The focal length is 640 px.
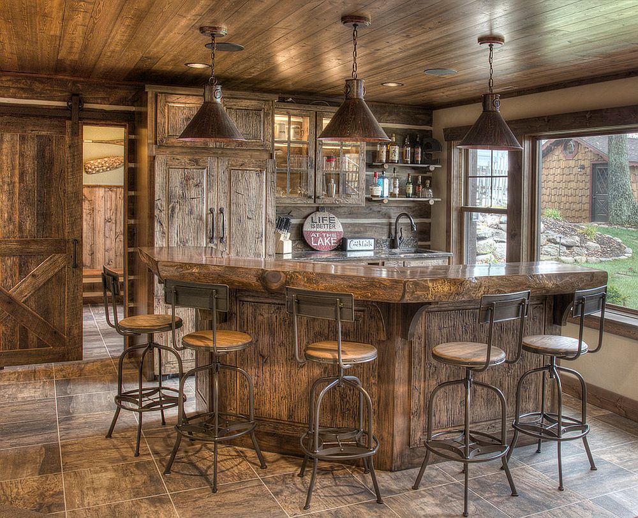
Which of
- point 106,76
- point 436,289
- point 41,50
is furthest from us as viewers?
point 106,76

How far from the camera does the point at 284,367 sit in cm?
389

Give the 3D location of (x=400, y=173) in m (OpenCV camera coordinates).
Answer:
(0.91, -0.95, 7.11)

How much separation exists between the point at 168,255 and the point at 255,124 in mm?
1929

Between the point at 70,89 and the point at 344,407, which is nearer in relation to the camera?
the point at 344,407

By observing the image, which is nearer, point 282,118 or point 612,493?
point 612,493

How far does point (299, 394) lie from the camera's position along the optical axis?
3871 millimetres

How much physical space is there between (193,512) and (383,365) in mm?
1278

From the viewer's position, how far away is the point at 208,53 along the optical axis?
4605 mm

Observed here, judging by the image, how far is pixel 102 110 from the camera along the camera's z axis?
5922 millimetres

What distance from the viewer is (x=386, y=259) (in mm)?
6355

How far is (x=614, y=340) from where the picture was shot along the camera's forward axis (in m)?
5.03

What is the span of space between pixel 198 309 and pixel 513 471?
2216 mm

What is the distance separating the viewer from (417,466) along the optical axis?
3779 mm

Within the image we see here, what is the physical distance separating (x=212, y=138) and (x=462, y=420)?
2.33 meters

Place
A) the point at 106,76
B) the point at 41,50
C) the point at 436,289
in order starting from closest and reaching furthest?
the point at 436,289 < the point at 41,50 < the point at 106,76

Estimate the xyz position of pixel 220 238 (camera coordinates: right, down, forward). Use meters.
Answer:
(-0.86, -0.18, 5.62)

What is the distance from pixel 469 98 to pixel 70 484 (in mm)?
5085

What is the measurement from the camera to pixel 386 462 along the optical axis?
3705mm

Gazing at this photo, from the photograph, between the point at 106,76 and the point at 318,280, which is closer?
the point at 318,280

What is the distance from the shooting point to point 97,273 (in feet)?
31.7

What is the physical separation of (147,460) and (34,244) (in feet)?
9.23

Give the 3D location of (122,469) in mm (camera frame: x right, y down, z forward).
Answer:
(-1144, 1226, 3729)
